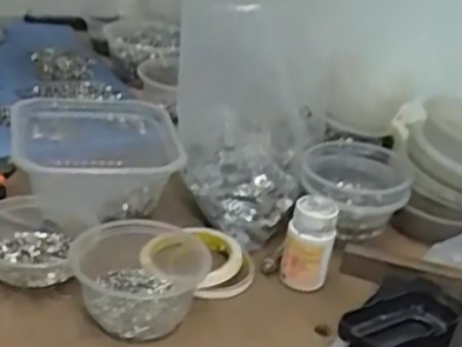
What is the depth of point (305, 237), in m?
0.641
